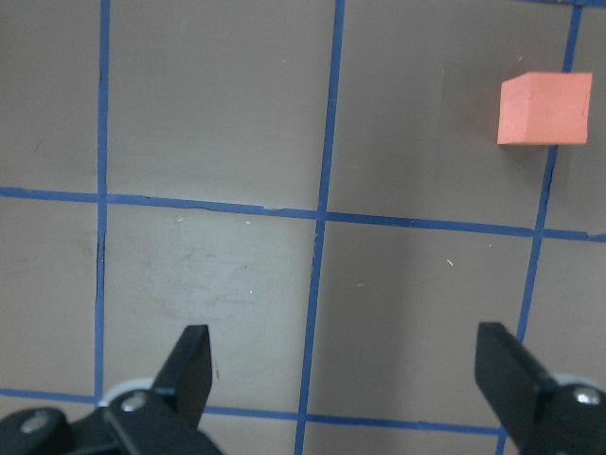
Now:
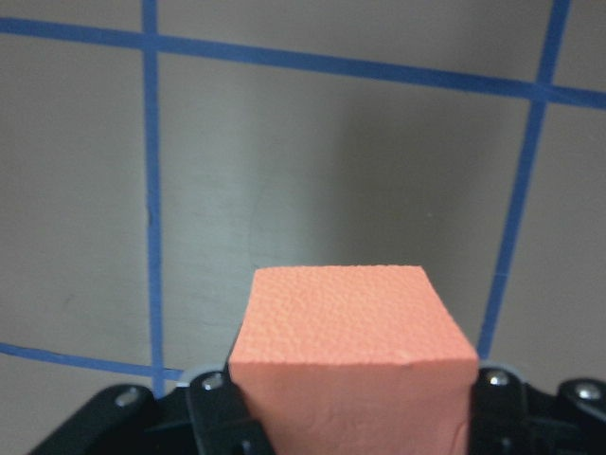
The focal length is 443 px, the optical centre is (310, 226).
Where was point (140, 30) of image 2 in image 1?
out of view
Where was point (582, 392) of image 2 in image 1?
on the gripper
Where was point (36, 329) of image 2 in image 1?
[82, 179]
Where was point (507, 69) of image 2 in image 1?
out of view
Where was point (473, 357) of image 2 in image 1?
moved
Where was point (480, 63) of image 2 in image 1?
out of view
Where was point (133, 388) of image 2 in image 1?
on the gripper
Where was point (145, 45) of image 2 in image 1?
out of view
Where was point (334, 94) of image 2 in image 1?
out of view
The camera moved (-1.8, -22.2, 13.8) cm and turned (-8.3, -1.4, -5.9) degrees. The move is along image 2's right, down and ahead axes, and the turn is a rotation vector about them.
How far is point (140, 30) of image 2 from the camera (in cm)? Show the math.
In image 1: out of view, so can't triangulate
Depth: about 26.6 cm
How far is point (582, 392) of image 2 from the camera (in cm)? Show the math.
In image 1: it moves with the camera, so can't triangulate
Depth: about 10.0 cm
